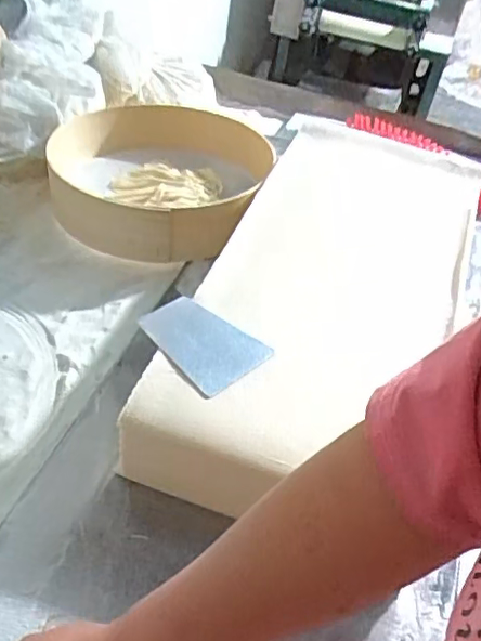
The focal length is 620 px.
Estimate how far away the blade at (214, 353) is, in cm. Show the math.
Endpoints: (172, 300), (242, 378)
Physical size ≈ 9.3 cm
Size in pixels = √((242 − 172)² + (378 − 300)²) = 105 px
Depth = focal length × physical size ÷ size in pixels = 620 × 9.3 ÷ 105 = 54.9 cm
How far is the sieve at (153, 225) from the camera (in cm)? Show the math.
Endpoints: (45, 160), (275, 160)
Physical size ≈ 31.1 cm
Size in pixels = 275 − 45 = 230 px
Depth = focal length × physical size ÷ size in pixels = 620 × 31.1 ÷ 230 = 83.8 cm
